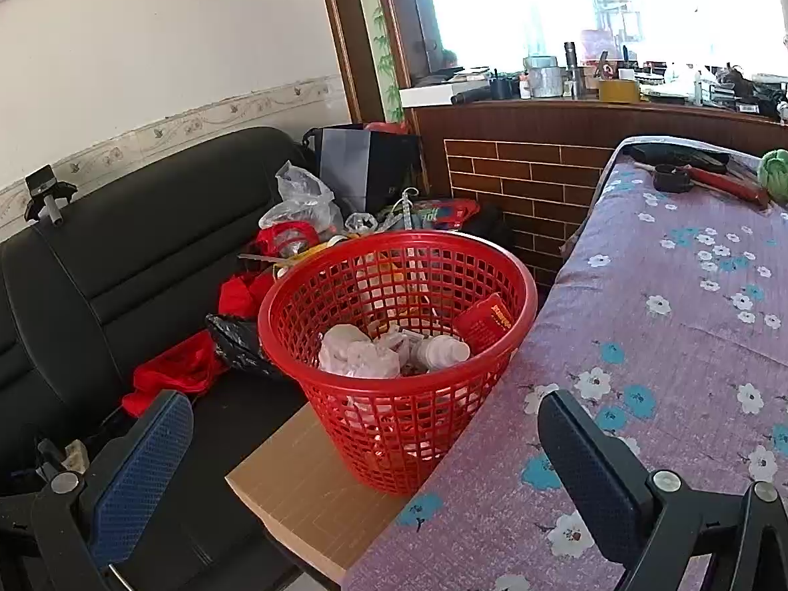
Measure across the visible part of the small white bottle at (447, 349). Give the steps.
True size: about 4.4 cm
Edge pixels: (416, 356), (469, 346)
Apparent size = sqrt((469 - 416)^2 + (356 - 346)^2) = 54 px
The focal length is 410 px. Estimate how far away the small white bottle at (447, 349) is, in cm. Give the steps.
Depth = focal length * true size / apparent size = 410 * 4.4 / 54 = 33.4 cm
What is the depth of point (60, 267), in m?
0.789
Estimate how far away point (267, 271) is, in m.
1.011
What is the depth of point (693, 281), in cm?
27.7
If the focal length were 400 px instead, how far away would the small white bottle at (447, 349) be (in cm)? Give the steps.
Depth = focal length * true size / apparent size = 400 * 4.4 / 54 = 32.6 cm
